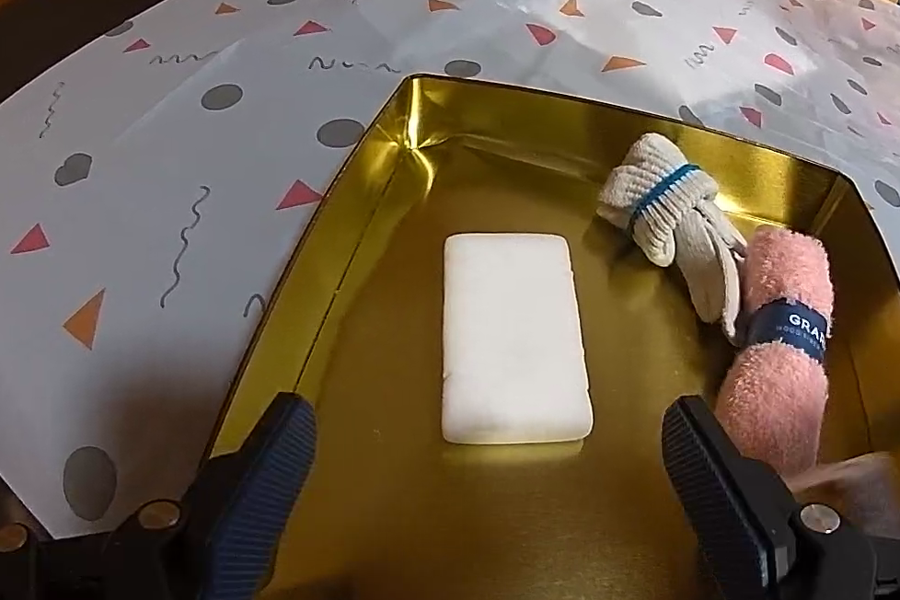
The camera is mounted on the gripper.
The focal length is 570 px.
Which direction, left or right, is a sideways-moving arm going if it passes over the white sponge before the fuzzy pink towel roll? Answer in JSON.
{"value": "right"}
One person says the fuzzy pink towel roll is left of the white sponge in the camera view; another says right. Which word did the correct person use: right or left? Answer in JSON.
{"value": "right"}
